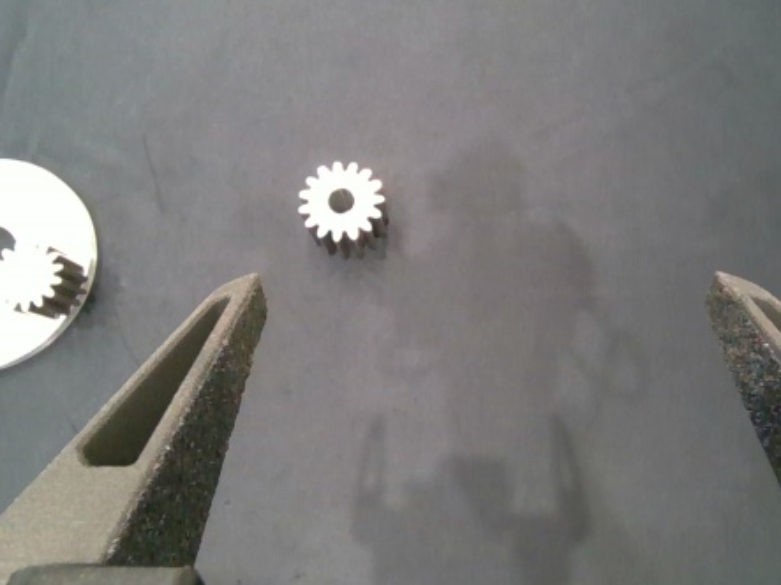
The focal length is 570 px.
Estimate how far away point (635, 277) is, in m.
0.356
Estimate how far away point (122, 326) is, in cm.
35.5
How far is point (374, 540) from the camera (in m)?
0.326
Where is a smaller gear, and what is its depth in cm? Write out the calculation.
Position in the image: (39, 279)
Endpoints: (30, 312), (43, 248)
Apparent span = sqrt((43 - 30)**2 + (312 - 248)**2) = 65 px
Physical span ~ 3.7 cm
Depth = focal length * physical span / apparent span = 570 * 3.7 / 65 = 32.4 cm
